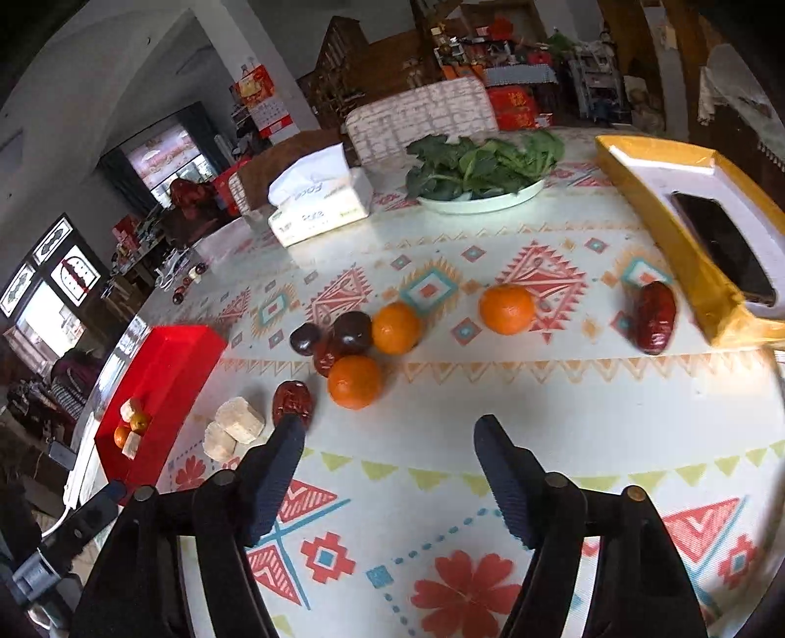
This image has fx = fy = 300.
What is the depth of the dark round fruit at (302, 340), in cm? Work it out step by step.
True size ≈ 2.7 cm
Edges: (297, 352), (312, 323)
Apparent size = sqrt((312 - 297)^2 + (352 - 323)^2) = 33 px
Depth = focal length * true size / apparent size = 300 * 2.7 / 33 = 24.5 cm
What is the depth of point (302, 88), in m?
2.245
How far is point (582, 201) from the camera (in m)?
0.242
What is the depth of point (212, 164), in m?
5.073
